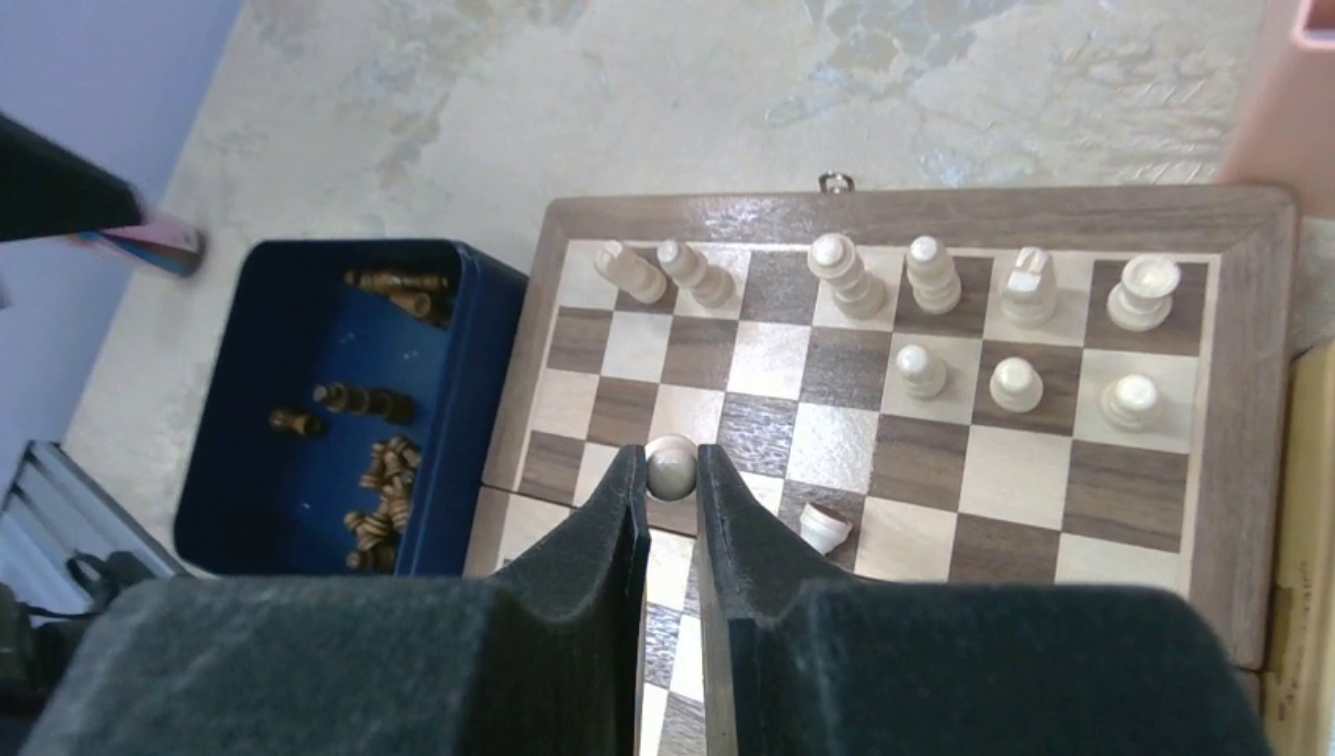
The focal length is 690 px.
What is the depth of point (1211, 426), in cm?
20.0
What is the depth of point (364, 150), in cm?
45.7
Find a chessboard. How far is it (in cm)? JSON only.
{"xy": [979, 492], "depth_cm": 22.5}
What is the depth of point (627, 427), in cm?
29.2
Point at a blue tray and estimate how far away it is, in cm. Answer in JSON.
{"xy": [317, 331], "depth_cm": 43.1}
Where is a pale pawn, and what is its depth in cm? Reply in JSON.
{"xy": [702, 279], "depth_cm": 26.6}
